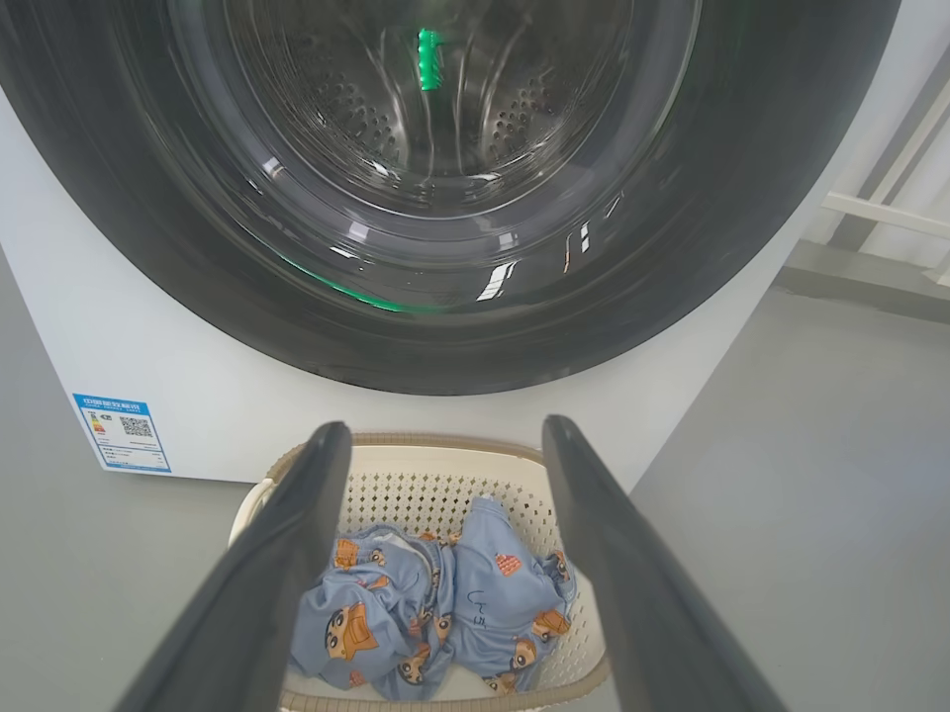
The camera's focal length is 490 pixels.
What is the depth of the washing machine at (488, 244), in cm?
36.1
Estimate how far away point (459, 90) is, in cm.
33.7
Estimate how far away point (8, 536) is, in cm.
45.3
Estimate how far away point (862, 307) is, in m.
1.232
